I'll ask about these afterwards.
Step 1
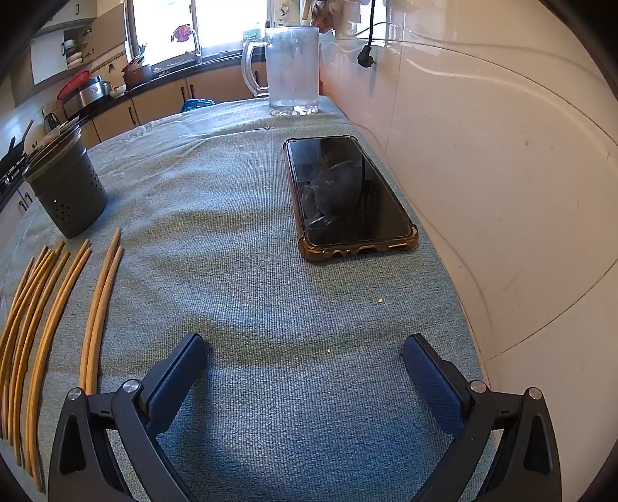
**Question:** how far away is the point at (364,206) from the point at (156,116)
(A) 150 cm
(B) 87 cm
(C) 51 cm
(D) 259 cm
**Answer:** A

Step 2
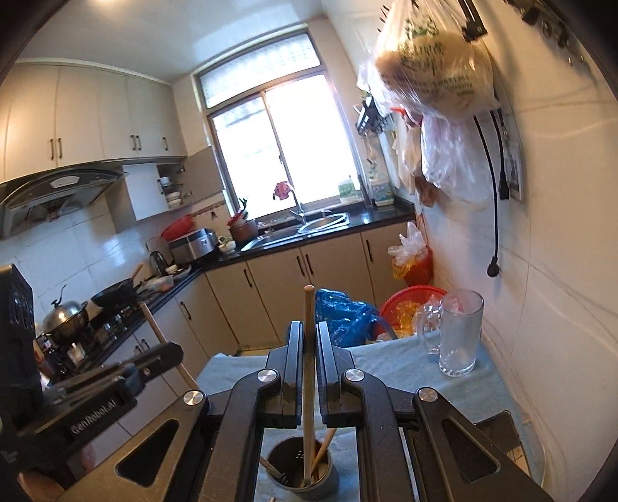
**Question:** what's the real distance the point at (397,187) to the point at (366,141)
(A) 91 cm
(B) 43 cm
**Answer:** B

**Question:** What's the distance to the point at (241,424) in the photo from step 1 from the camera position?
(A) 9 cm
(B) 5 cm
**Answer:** A

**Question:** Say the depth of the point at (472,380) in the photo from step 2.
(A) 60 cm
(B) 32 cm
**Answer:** B

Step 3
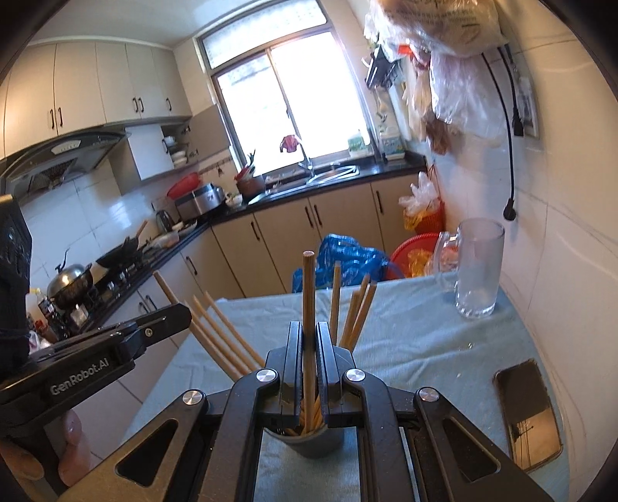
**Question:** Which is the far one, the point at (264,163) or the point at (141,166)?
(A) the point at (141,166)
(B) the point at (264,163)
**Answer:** B

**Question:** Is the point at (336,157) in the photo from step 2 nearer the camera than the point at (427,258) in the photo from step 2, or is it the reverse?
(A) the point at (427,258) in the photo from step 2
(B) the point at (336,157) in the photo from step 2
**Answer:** A

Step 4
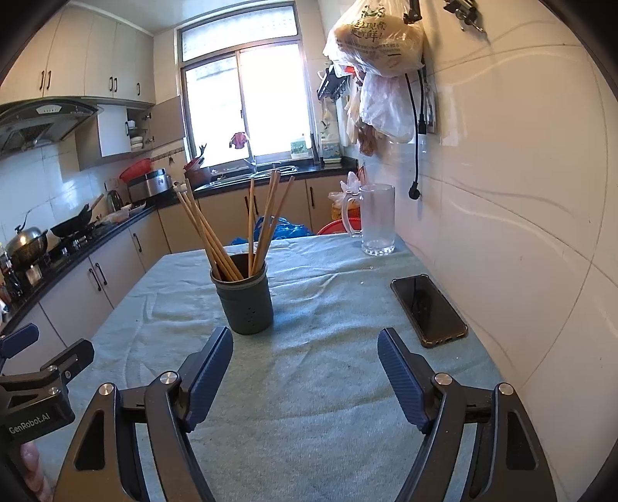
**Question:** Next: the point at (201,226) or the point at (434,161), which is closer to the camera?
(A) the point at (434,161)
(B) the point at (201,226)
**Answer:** B

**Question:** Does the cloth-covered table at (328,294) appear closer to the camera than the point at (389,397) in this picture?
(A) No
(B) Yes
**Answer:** A

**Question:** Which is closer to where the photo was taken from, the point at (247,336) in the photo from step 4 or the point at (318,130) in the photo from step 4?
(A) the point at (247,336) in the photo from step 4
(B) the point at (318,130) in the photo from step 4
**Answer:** A

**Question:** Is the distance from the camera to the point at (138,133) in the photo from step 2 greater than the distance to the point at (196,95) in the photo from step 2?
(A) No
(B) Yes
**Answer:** A

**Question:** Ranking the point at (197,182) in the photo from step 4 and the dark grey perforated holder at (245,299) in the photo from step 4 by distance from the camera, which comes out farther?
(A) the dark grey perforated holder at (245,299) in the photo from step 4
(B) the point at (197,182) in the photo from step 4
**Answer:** B

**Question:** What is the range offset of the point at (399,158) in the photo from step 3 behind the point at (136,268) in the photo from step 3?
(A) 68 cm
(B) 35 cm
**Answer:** B

